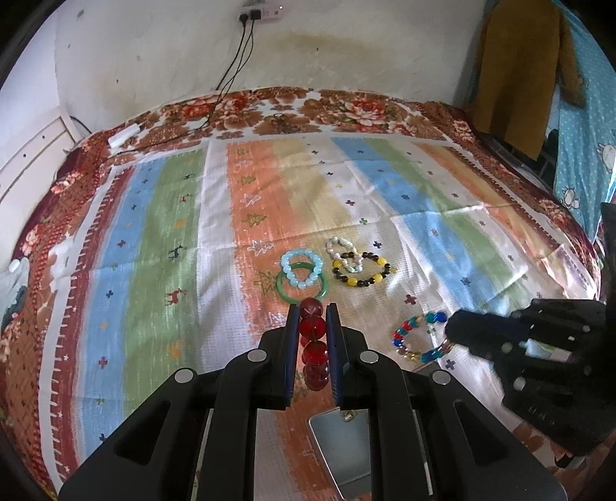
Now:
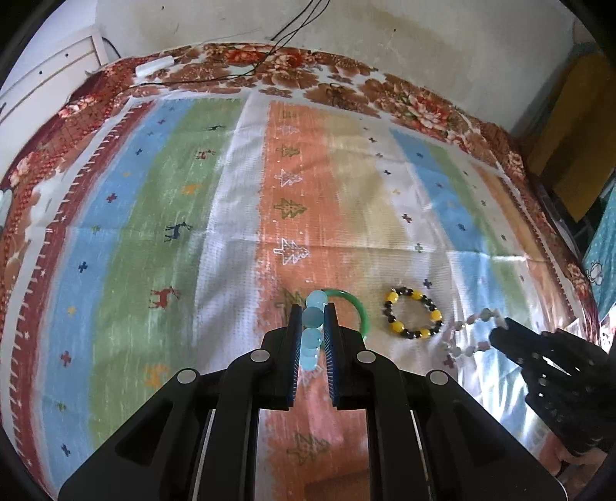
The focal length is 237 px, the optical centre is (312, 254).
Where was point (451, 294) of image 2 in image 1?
[401, 248]
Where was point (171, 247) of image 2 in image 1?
[175, 263]
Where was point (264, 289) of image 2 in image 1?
[244, 274]
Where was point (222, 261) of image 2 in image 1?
[212, 264]
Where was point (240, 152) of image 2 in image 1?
[210, 190]
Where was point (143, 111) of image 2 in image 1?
[127, 175]
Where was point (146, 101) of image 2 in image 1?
[126, 167]
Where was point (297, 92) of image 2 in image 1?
[247, 130]
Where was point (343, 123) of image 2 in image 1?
[288, 145]
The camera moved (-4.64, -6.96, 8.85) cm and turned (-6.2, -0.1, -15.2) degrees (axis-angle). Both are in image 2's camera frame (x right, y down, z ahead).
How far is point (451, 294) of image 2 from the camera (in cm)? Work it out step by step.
Match in image 1: (401, 248)
Lens distortion: too large to triangulate
Estimated depth: about 30.2 cm
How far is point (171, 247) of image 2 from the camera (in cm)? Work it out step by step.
Match in image 1: (175, 263)
Lens distortion: too large to triangulate
Estimated depth: about 23.7 cm
